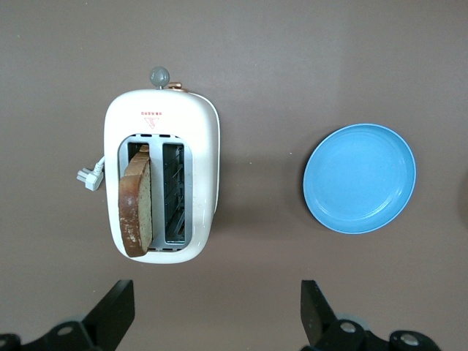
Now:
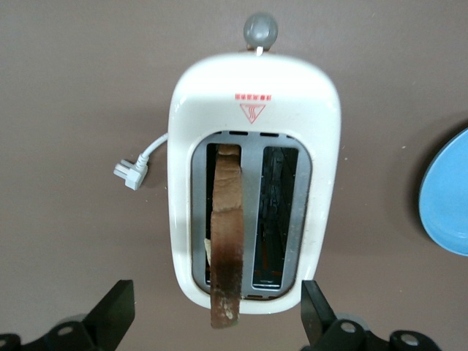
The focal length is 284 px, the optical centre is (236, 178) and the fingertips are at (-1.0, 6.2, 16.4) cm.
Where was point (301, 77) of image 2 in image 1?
[180, 101]
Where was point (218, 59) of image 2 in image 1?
[133, 93]
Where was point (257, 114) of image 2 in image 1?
[154, 123]
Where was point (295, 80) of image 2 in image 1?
[176, 103]
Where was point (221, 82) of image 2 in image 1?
[133, 105]
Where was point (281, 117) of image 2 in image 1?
[170, 124]
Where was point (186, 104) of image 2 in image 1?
[113, 119]
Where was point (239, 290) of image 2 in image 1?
[138, 223]
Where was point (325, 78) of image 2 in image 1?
[195, 101]
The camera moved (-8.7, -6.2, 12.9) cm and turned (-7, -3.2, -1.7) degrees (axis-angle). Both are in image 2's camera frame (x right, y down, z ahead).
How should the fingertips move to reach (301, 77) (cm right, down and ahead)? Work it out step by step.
Same point in image 1: (180, 101)
Lens distortion: small
Corrected for the turn = (180, 101) rotated by (7, 3.2, 1.7) degrees = (197, 62)
Disparity in x = 197 - 301 = -104 px
Pixels from centre = 197 - 236 = -39 px
Depth = (focal length * move right - pixels from centre * move ahead) / disparity = (284 * (-8.7) - (-39) * 12.9) / (-104) = (-2470.8 - (-503.1)) / (-104) = -1967.7 / (-104) = 18.9 cm
Right of the camera = (x - centre x) * depth / focal length = (301 - 236) * 18.9 / 284 = 4.3 cm
Down from the camera = (y - centre y) * depth / focal length = (77 - 178) * 18.9 / 284 = -6.7 cm
Offset = (right, down, depth) - fingertips = (4.3, -6.7, 18.9) - (-1.0, 6.2, 16.4) = (5.3, -12.9, 2.5) cm
Between the fingers? no
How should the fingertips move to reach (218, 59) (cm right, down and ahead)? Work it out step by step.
Same point in image 1: (133, 93)
Lens distortion: small
Corrected for the turn = (133, 93) rotated by (7, 3.2, 1.7) degrees = (149, 53)
Disparity in x = 149 - 218 = -69 px
Pixels from centre = 149 - 236 = -87 px
Depth = (focal length * move right - pixels from centre * move ahead) / disparity = (284 * (-8.7) - (-87) * 12.9) / (-69) = (-2470.8 - (-1122.3)) / (-69) = -1348.5 / (-69) = 19.5 cm
Right of the camera = (x - centre x) * depth / focal length = (218 - 236) * 19.5 / 284 = -1.2 cm
Down from the camera = (y - centre y) * depth / focal length = (59 - 178) * 19.5 / 284 = -8.2 cm
Offset = (right, down, depth) - fingertips = (-1.2, -8.2, 19.5) - (-1.0, 6.2, 16.4) = (-0.2, -14.4, 3.1) cm
Between the fingers? no
